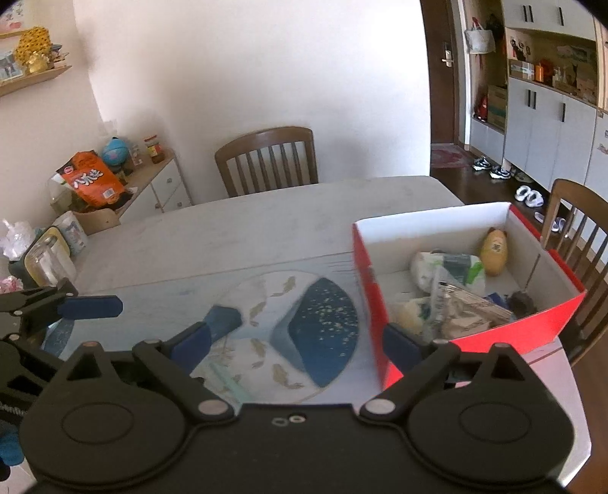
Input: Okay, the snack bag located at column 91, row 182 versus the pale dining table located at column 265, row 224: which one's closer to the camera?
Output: The pale dining table.
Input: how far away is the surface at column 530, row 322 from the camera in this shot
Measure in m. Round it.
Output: 0.22 m.
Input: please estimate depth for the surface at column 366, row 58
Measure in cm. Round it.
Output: 101 cm.
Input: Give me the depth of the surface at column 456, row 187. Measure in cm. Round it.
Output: 208 cm.
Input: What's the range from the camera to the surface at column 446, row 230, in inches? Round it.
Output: 16 in.
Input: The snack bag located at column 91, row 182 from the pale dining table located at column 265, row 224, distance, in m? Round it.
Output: 0.66 m.
